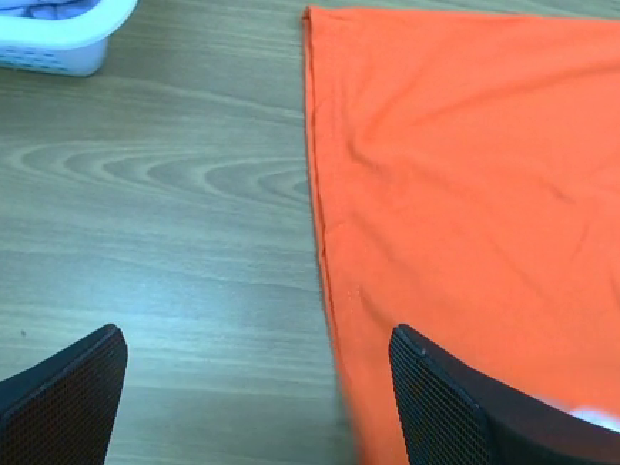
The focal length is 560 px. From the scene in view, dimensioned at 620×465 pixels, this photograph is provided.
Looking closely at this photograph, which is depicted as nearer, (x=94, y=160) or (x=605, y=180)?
(x=94, y=160)

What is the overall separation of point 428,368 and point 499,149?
1.024ft

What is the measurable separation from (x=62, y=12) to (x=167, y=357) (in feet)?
0.68

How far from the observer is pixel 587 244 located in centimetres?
39.1

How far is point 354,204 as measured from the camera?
366mm

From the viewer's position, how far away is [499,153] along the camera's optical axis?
395mm

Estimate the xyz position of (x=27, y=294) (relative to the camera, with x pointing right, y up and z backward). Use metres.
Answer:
(-0.167, -0.037, -0.318)

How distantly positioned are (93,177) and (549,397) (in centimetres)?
32.2

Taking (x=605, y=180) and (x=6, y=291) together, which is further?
(x=605, y=180)

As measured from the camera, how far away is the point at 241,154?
361 millimetres

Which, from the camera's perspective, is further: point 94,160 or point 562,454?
point 94,160

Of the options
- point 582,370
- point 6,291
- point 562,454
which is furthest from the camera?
point 582,370

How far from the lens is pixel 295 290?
1.140 feet

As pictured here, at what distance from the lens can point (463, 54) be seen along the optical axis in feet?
1.34

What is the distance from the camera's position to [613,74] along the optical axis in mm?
427

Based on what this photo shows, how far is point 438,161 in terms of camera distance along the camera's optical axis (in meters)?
0.39

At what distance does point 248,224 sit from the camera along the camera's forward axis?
35.2 centimetres

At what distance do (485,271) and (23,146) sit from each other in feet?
1.00

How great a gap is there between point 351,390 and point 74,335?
0.555 feet

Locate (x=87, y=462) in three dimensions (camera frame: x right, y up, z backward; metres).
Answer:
(-0.048, -0.050, -0.115)

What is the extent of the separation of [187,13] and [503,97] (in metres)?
0.23

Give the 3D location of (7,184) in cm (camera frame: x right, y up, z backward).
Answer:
(-18.4, 2.9, -33.0)

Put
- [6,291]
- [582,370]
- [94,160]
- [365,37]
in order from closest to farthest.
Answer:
1. [6,291]
2. [94,160]
3. [582,370]
4. [365,37]
